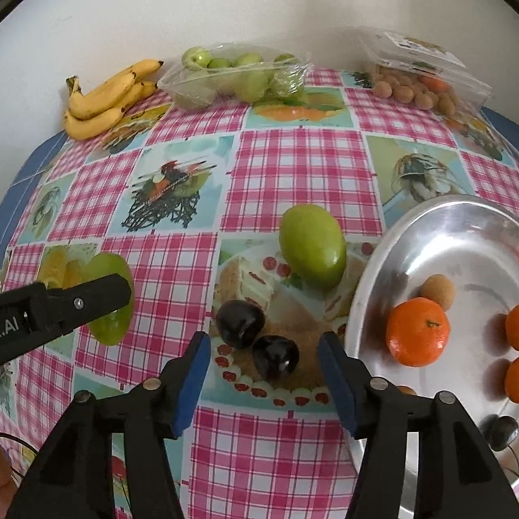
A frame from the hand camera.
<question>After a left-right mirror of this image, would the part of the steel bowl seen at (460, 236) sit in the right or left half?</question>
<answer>left</answer>
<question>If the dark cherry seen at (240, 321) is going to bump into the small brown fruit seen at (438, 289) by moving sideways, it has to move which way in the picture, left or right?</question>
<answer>right</answer>
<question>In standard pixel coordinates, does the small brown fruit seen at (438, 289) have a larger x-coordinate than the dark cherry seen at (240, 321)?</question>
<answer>yes</answer>
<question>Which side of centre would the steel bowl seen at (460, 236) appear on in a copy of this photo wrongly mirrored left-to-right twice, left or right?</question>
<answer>right</answer>
